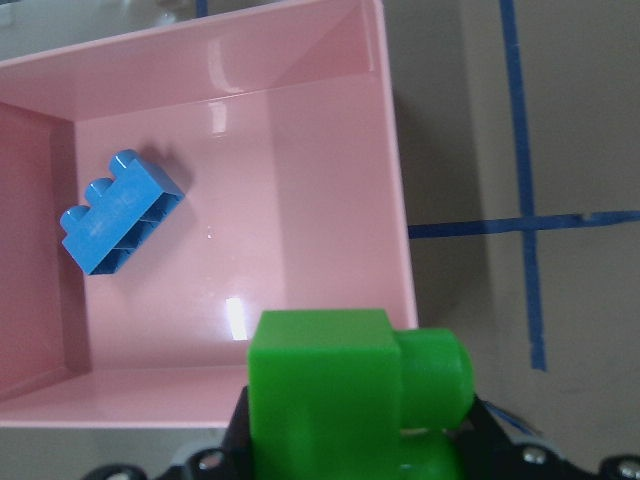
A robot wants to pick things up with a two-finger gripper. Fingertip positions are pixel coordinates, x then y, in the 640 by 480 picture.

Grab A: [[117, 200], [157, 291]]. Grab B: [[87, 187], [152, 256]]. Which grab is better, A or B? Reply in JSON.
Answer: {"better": "B", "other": "finger_hits_object"}

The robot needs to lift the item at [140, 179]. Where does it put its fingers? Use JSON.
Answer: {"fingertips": [[104, 171], [142, 262]]}

